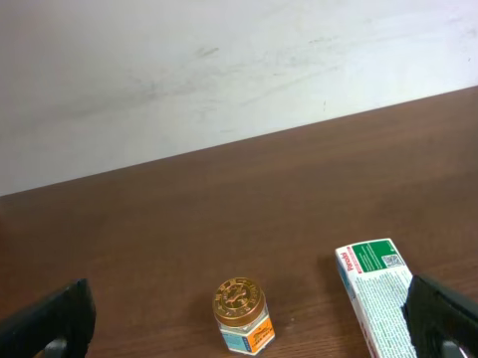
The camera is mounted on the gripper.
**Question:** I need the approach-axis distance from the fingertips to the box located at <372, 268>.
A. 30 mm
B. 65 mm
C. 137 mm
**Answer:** C

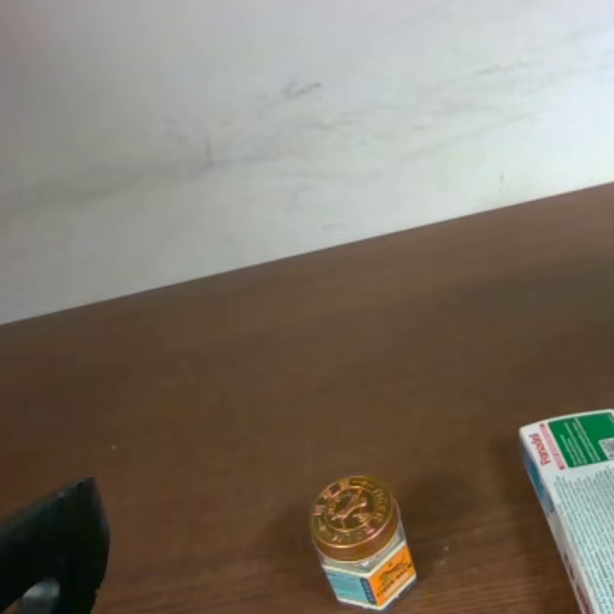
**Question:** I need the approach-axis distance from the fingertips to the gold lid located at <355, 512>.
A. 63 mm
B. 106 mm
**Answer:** B

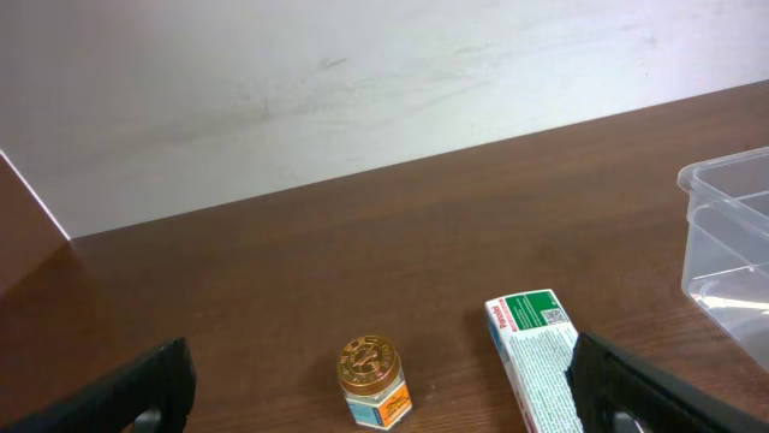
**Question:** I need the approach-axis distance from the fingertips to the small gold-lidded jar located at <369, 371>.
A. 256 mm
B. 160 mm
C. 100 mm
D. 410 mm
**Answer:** C

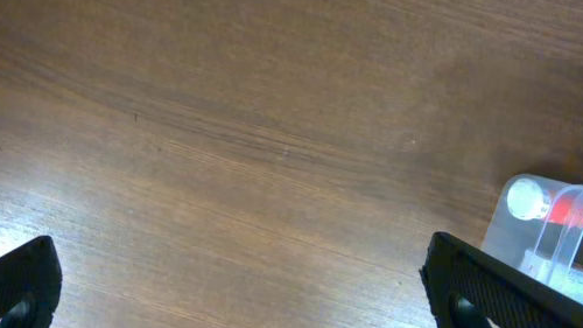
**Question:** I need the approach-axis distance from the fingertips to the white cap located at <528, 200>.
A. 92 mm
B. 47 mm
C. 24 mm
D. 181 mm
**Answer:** D

